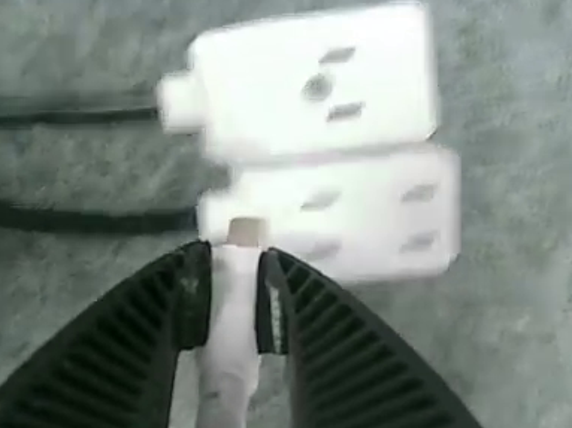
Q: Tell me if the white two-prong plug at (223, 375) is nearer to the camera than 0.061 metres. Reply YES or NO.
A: NO
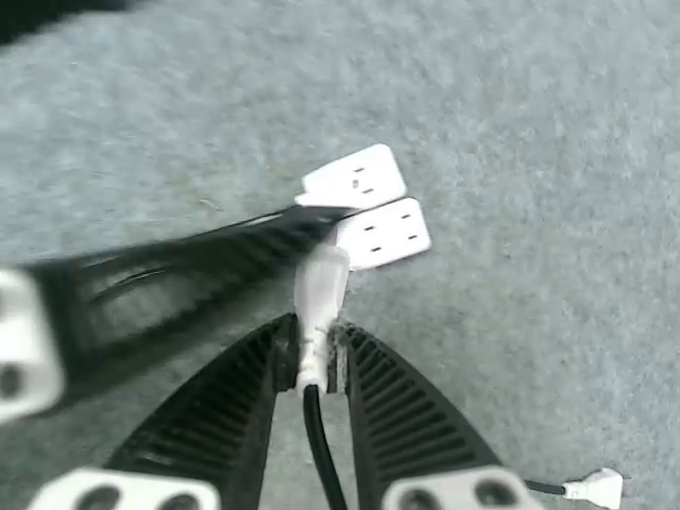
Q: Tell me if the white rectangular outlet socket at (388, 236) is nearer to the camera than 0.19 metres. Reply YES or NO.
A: NO
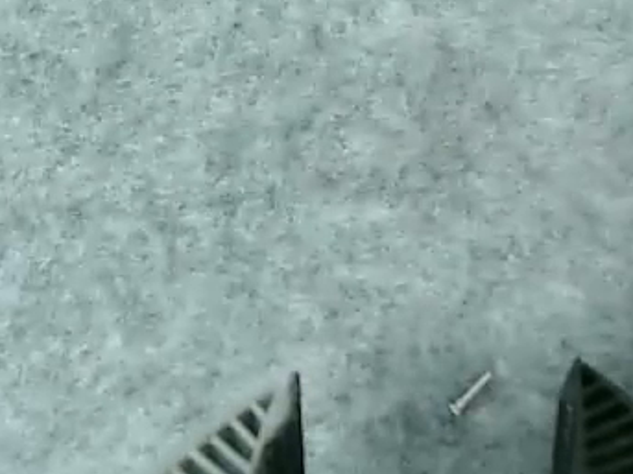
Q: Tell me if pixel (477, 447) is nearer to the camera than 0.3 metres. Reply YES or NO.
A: YES
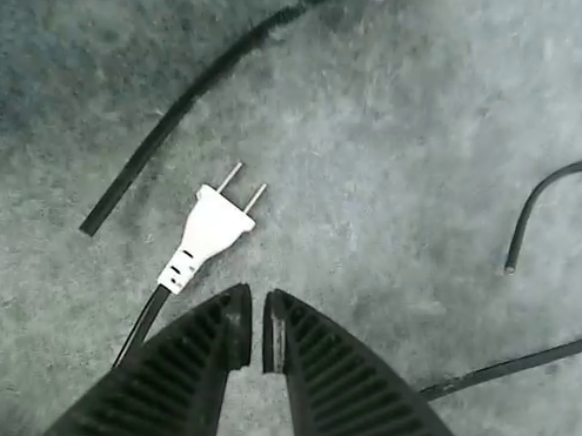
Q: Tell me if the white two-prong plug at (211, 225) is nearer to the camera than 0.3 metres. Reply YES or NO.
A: YES
